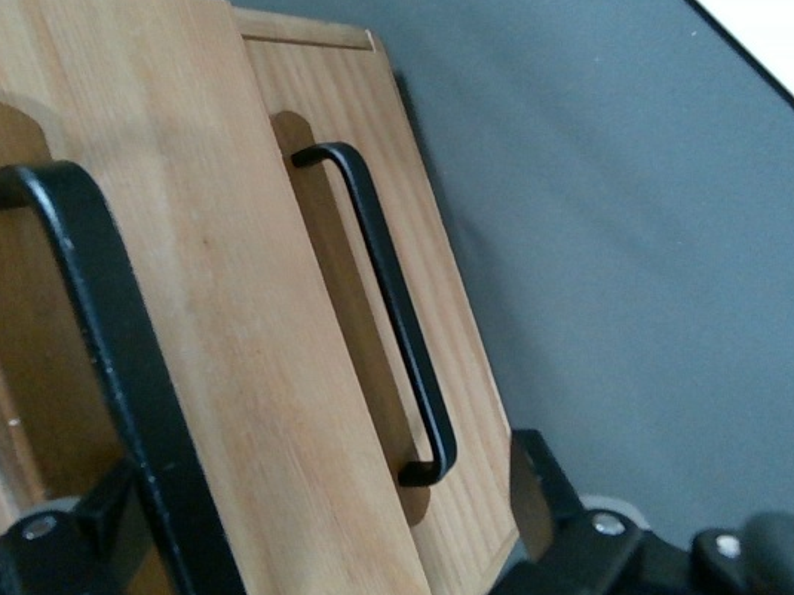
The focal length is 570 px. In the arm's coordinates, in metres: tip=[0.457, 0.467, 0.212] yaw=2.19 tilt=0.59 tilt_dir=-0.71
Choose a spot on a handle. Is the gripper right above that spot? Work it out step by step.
Handle: pixel (419, 472)
Going straight down, the gripper lands at: (335, 440)
Gap right in the image ~ -0.028 m, ignoring height (the point only appears right of the landing spot because of the viewpoint)
Gap up in the image ~ -0.084 m
Image right, in the arm's axes = (cos(yaw), sin(yaw)) = (cos(2.19), sin(2.19)) = (-0.580, 0.814)
Image up, in the arm's axes = (-sin(yaw), cos(yaw)) = (-0.814, -0.580)
Move = gap right * image right + gap up * image up = -0.028 * (-0.580, 0.814) + (-0.084) * (-0.814, -0.580) = (0.085, 0.026) m
Target = tip + move = (0.457, 0.467) + (0.085, 0.026) = (0.542, 0.493) m
Length of the move = sqrt(0.085**2 + 0.026**2) = 0.089 m
Lined up (within 0.02 m)? 0.089 >= 0.02, so no
